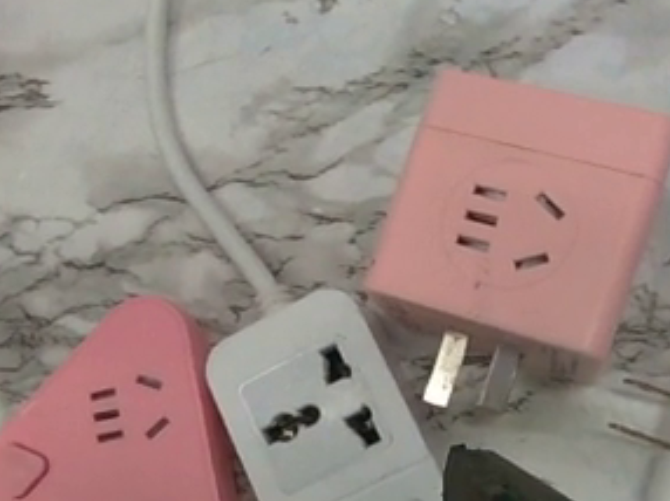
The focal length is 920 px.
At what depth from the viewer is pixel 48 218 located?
320 millimetres

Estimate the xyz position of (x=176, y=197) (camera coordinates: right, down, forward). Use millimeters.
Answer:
(-54, -18, 311)

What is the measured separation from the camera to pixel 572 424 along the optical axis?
0.264m

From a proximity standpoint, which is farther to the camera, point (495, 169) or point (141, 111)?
point (141, 111)

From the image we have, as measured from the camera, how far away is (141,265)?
30.7 cm

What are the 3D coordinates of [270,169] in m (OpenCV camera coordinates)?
(-0.022, -0.026, 0.305)

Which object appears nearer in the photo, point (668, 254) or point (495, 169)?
point (495, 169)

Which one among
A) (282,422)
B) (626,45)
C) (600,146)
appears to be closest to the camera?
(600,146)

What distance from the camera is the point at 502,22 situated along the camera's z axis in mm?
299

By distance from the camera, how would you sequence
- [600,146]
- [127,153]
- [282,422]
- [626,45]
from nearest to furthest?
1. [600,146]
2. [282,422]
3. [626,45]
4. [127,153]

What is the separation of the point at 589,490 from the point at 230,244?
0.130m

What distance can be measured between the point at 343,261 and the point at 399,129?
0.045 m

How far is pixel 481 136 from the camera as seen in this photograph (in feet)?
0.751

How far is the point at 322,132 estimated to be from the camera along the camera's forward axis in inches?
11.96

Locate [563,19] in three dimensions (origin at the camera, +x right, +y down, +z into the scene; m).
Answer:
(0.068, -0.069, 0.295)

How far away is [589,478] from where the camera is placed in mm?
260

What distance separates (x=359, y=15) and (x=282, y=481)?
154 millimetres

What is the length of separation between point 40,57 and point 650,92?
0.681 feet

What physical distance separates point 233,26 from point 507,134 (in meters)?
0.130

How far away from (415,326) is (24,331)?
0.140 metres

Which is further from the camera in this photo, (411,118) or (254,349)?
(411,118)

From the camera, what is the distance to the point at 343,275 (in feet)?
0.953

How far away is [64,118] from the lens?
32.8 centimetres
